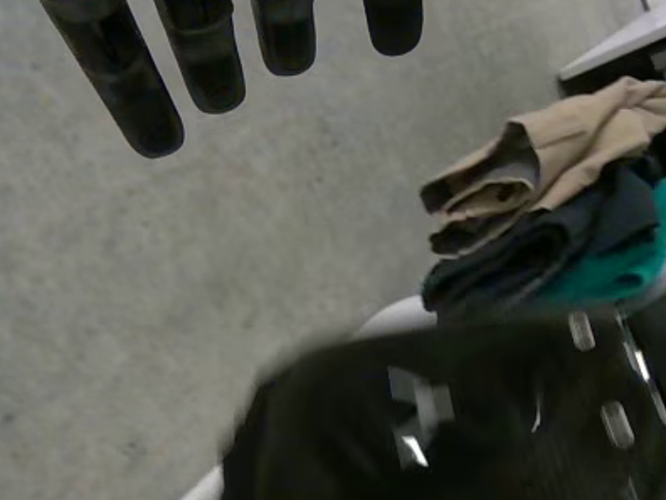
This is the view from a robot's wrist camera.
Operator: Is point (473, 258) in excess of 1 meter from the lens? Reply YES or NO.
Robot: NO
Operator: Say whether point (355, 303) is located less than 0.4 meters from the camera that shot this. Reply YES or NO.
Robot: NO
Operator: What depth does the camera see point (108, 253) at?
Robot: 0.710 meters
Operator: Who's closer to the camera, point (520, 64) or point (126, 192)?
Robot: point (126, 192)
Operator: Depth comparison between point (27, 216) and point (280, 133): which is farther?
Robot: point (280, 133)
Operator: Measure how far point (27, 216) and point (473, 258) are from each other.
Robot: 0.421 meters
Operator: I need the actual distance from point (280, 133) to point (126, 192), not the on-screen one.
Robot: 0.257 meters
